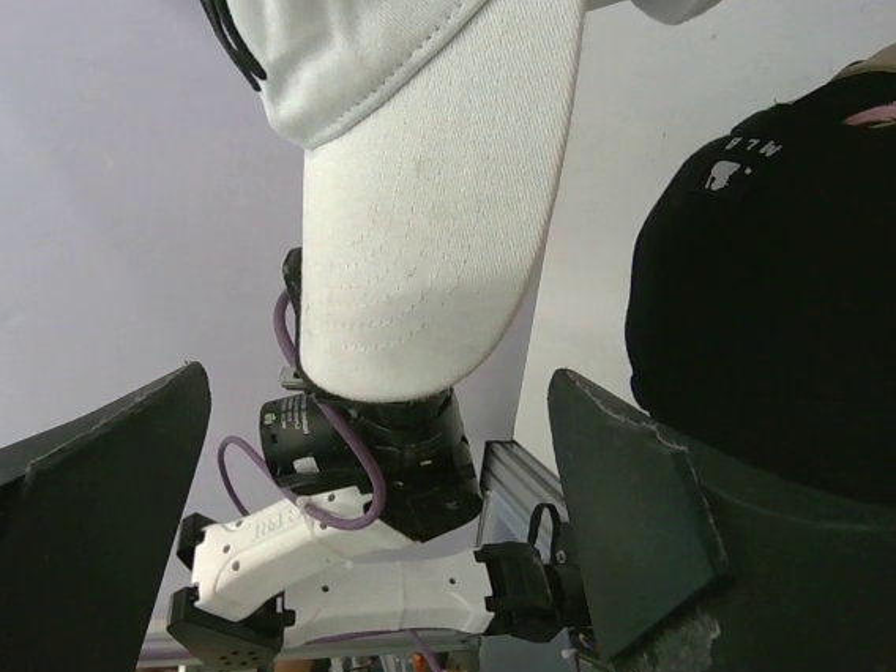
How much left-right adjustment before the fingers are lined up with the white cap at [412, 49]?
0.8 cm right

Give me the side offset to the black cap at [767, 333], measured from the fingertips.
12.8 cm right

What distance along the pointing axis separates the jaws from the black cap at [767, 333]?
~4.4 cm

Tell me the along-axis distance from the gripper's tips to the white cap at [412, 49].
~5.8 cm

